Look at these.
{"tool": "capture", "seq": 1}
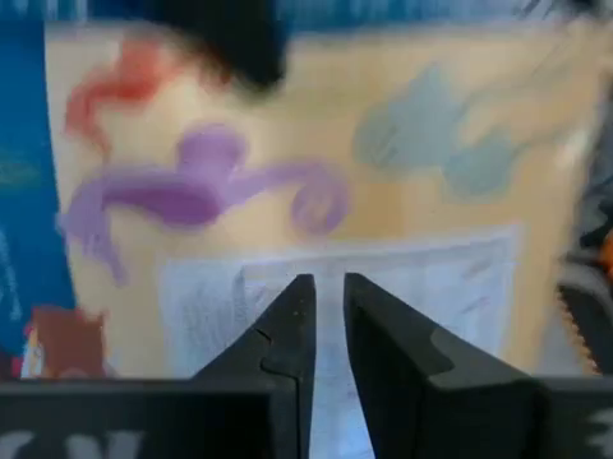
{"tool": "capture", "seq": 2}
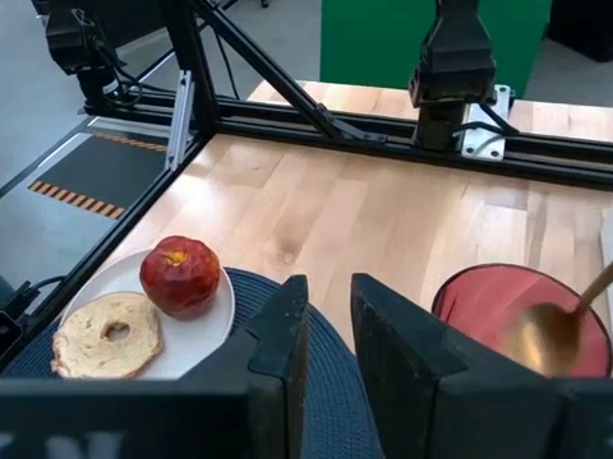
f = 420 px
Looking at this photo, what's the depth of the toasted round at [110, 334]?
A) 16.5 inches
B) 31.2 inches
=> A
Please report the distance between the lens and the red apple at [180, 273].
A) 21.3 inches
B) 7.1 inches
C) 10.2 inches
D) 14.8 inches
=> D
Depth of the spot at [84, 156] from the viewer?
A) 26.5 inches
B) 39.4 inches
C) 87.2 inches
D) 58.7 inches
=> C
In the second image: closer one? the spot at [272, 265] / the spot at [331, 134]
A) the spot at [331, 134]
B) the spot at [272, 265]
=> B
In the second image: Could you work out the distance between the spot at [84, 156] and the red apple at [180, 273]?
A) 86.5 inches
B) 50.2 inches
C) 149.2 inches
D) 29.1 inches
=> A
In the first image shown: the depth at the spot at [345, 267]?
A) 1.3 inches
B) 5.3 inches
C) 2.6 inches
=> B
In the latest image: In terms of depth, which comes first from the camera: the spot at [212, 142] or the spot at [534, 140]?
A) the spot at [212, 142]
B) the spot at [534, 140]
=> B
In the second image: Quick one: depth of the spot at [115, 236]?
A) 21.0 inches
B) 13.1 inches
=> A
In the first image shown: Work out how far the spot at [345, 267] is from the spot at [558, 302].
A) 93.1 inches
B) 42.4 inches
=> A
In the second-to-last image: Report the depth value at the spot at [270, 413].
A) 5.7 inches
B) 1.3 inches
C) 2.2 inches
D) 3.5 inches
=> B
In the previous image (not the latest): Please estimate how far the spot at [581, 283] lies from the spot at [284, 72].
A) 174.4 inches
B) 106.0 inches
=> B
